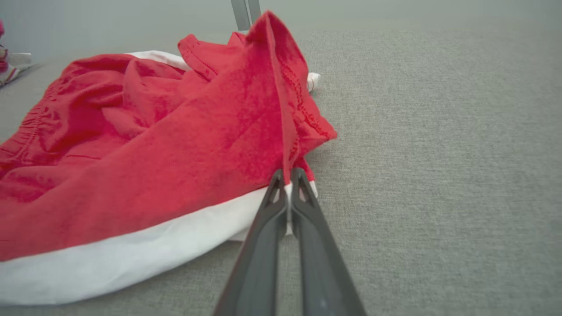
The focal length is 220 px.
Query: I'm trying to figure out how much farther back the spot at (426, 148) is than the spot at (443, 244). Any idea? Answer in centimeters.
Result: 3.7
Query: Looking at this photo, is the spot at (489, 84) or the spot at (496, 302) farther from where the picture was taken?
Result: spot at (489, 84)
Query: So how far away from us is the spot at (214, 128) in this picture? Answer in centimeters.
Result: 11.8
Query: Give me the range from the camera to the spot at (143, 275). Answer in centimeters.
Result: 10.8
